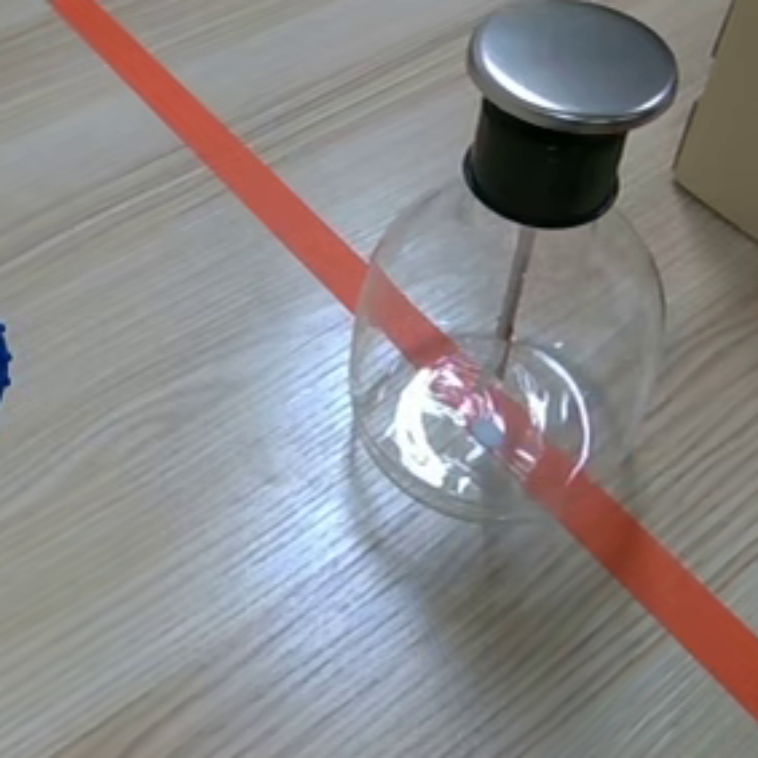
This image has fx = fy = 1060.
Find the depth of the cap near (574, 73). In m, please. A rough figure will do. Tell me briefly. The estimated depth of the cap near (574, 73) from the camera is 0.24 m.
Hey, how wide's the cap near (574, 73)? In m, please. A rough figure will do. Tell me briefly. The true width of the cap near (574, 73) is 0.04 m.
